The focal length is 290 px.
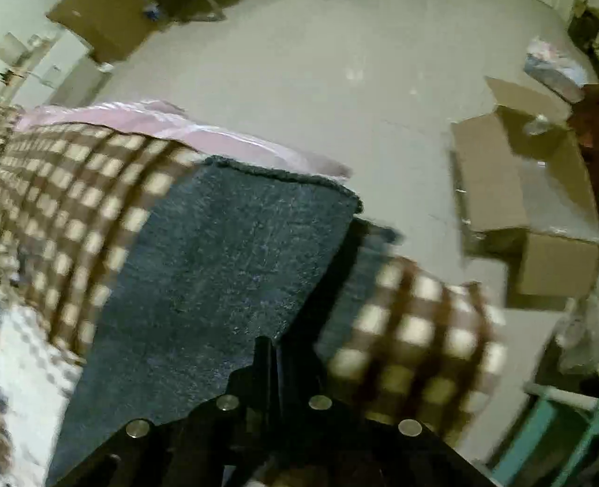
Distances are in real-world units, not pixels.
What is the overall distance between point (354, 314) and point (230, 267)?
5.8 centimetres

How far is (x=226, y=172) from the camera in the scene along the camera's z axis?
14.5cm

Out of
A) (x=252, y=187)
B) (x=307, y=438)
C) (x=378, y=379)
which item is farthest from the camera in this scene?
(x=252, y=187)

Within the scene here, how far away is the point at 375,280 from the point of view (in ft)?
0.427

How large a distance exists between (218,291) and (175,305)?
22mm

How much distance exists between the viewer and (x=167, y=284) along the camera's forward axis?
126mm

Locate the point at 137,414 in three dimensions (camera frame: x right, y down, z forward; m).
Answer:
(-0.077, 0.081, 0.105)

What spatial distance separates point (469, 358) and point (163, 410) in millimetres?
141

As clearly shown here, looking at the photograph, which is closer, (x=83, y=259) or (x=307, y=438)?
(x=307, y=438)

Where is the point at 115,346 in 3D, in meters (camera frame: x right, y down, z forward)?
(-0.094, 0.052, 0.120)

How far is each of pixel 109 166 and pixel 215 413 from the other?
188 mm

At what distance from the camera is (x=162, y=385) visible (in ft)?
0.360

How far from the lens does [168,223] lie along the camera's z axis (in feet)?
0.455

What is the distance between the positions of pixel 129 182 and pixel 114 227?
0.103 ft

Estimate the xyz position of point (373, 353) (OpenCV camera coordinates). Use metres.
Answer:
(0.032, 0.045, 0.113)

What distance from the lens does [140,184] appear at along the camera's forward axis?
0.160 m

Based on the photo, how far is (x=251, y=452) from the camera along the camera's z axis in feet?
0.180

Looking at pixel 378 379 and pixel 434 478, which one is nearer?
pixel 434 478

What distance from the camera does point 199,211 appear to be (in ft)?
0.453

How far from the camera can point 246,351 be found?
0.110 meters

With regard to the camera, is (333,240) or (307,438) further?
(333,240)

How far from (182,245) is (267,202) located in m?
0.046

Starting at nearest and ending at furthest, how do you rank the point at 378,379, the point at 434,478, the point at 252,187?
the point at 434,478, the point at 378,379, the point at 252,187
